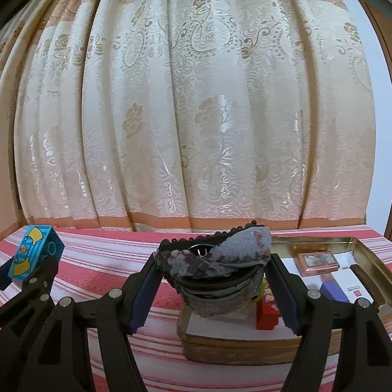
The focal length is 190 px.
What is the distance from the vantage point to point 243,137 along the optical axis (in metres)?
0.361

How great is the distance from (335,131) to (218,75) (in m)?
0.294

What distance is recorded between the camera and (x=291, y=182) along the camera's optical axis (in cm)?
38.4

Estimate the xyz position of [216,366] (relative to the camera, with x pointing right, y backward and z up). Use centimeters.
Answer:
(1.5, -12.4, -16.7)

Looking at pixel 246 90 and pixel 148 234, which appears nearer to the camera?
pixel 246 90

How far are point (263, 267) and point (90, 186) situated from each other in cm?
44.8

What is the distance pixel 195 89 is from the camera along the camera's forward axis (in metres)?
0.352

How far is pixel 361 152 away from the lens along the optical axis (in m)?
0.330

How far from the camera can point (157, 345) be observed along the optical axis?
0.495ft

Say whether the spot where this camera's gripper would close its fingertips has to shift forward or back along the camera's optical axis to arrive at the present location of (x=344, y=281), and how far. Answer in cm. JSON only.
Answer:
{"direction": "forward", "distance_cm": 4.6}

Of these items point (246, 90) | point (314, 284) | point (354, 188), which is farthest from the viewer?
point (354, 188)

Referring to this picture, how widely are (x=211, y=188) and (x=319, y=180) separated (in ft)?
0.843

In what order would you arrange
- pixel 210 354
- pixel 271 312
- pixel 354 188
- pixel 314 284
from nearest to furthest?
pixel 210 354, pixel 271 312, pixel 314 284, pixel 354 188

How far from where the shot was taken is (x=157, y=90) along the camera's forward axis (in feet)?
1.104

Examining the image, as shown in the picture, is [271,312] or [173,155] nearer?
[271,312]

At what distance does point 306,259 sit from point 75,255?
0.447 metres

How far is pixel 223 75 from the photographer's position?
0.322m

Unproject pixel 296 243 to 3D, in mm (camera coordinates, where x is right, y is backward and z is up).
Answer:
(174, -282, -83)

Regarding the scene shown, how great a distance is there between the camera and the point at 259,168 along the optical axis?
1.303 feet

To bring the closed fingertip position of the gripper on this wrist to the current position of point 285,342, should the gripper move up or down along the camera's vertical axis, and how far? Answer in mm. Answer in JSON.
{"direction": "down", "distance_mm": 74}

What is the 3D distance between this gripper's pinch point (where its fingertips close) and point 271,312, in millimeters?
100

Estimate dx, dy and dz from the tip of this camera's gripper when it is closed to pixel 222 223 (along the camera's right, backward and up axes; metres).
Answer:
(0.049, -0.303, -0.021)

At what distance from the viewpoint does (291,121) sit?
33.8 centimetres

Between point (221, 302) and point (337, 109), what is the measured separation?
0.469 meters

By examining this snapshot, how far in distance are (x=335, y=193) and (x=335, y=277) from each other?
0.923 feet

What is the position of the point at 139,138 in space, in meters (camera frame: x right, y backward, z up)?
(-0.129, -0.389, 0.130)

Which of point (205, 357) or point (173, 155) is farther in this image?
point (173, 155)
